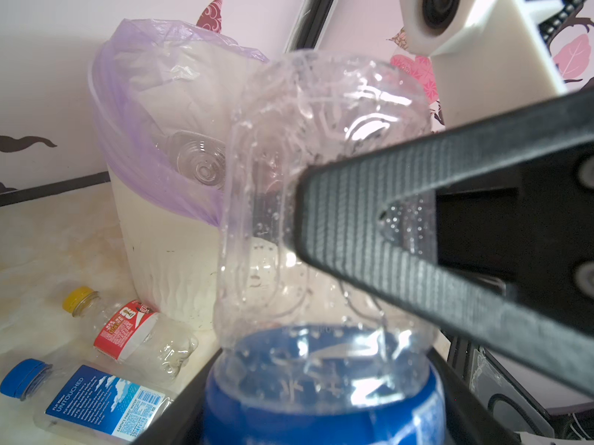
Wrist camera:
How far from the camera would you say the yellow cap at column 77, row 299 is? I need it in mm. 333 mm
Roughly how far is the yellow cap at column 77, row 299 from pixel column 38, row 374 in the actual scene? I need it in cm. 7.4 cm
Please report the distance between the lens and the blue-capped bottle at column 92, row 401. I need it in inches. 10.9 in
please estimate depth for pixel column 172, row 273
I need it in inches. 10.6 in
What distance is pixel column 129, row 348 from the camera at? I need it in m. 0.318 m
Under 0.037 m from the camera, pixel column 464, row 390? nope
